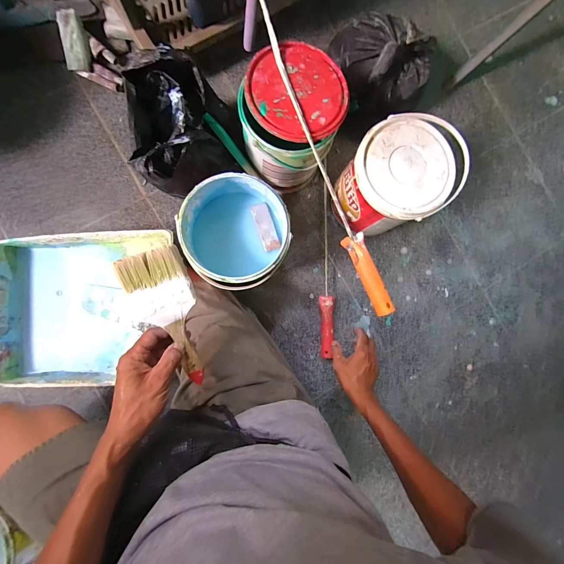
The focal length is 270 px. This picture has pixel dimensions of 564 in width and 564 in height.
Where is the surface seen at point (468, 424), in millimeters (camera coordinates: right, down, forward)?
(472, 360, 686)

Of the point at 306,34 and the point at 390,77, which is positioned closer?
the point at 390,77

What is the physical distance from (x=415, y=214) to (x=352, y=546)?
1.528 ft

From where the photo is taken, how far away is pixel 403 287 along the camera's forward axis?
67.8cm

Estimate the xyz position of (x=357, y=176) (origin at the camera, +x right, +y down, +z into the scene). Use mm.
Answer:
(137, -192, 495)

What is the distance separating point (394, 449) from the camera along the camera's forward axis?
0.399 meters

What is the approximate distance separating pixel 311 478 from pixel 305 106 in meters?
0.559

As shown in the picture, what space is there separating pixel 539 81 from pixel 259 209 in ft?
2.949

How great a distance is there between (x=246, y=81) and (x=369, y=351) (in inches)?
20.70

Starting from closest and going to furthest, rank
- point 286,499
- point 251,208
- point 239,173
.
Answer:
1. point 286,499
2. point 239,173
3. point 251,208

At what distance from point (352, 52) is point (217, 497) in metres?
0.813

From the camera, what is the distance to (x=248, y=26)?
1.703 feet

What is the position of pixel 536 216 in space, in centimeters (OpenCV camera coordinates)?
(69.0, -17.7, 73.5)

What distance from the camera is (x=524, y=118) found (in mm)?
753

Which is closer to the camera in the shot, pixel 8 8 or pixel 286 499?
pixel 286 499

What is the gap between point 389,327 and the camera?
672 millimetres

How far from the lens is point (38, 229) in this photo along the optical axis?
0.607m

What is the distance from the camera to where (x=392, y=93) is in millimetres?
602

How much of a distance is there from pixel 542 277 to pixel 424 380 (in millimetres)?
427

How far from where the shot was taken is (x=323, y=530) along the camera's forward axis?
243mm

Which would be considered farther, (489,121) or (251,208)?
(489,121)

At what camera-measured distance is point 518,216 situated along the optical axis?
28.53 inches

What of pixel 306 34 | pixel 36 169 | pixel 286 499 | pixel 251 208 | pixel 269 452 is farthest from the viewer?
pixel 306 34
